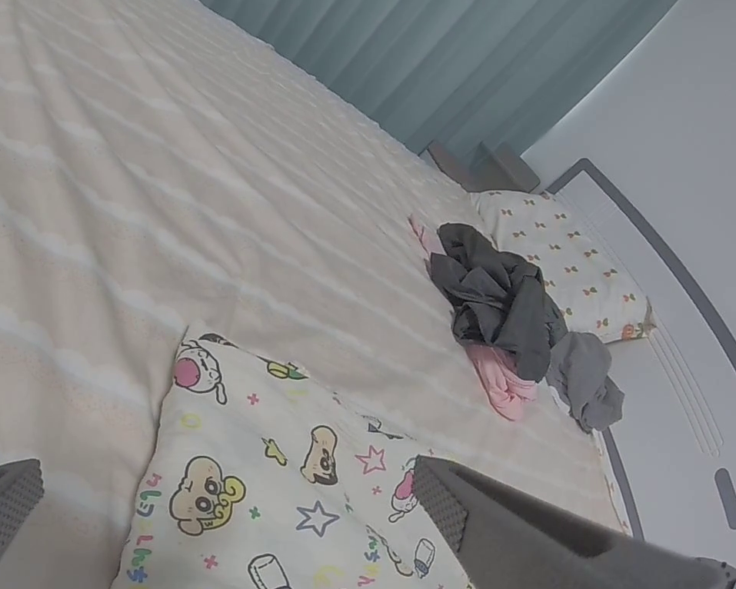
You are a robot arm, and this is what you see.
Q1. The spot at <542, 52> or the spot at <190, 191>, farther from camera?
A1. the spot at <542, 52>

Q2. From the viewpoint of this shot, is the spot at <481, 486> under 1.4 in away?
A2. no

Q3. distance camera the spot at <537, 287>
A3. approximately 30.4 in

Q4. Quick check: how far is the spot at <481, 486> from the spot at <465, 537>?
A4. approximately 0.5 in

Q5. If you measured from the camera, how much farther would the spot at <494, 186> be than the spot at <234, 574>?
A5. approximately 61.7 in

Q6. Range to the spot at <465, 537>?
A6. approximately 3.4 in

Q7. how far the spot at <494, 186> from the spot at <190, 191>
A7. approximately 62.8 in

